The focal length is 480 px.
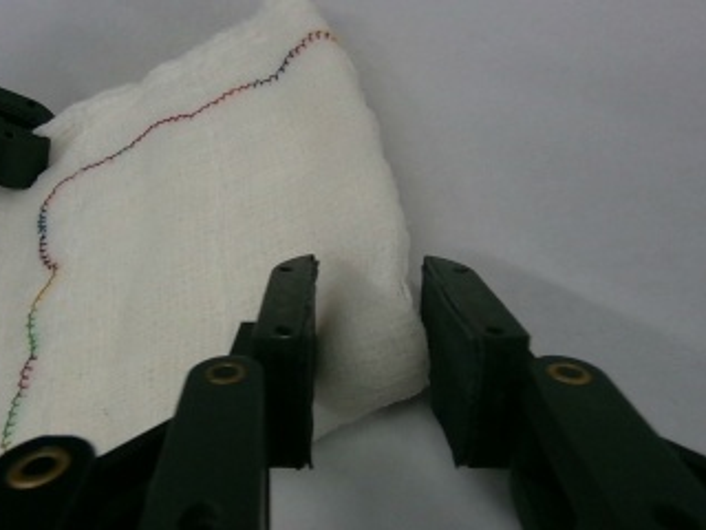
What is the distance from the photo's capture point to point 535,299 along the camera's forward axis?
11.0cm

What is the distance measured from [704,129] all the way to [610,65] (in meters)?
0.030

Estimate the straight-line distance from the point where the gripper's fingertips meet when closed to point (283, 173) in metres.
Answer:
0.037

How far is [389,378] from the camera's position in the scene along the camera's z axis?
0.084 metres

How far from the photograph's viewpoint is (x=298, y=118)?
13.4 cm

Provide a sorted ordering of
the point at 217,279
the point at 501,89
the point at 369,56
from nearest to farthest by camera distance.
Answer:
the point at 217,279, the point at 501,89, the point at 369,56

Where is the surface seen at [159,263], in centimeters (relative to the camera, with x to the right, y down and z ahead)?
(-4.5, 0.0, 11.0)

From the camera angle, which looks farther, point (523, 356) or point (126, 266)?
point (126, 266)

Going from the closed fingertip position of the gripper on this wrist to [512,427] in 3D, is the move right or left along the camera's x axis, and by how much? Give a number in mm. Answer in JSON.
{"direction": "right", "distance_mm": 21}

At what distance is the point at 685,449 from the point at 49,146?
0.624 feet

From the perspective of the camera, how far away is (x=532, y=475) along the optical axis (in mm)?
67

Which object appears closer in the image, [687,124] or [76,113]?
[687,124]

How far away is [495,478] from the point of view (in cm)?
9.6

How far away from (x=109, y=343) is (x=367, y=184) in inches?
2.58

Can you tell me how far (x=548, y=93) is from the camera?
132 mm

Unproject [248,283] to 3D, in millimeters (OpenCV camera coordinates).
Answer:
(-22, 4, 99)

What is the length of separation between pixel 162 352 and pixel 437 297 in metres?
0.057

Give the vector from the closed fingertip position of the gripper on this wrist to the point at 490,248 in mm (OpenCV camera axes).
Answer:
(30, -10, 5)

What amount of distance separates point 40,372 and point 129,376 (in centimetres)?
2.8

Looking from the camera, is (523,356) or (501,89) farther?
(501,89)

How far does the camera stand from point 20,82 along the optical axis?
22.2cm

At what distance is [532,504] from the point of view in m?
0.067

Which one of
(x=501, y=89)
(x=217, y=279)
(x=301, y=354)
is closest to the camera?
(x=301, y=354)

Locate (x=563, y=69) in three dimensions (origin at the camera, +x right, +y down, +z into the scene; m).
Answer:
(0.058, -0.054, 0.134)

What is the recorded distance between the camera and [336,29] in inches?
6.68

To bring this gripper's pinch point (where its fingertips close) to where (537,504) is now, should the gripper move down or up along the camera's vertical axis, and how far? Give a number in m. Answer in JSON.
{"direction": "down", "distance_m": 0.026}

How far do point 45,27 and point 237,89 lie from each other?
0.552 feet
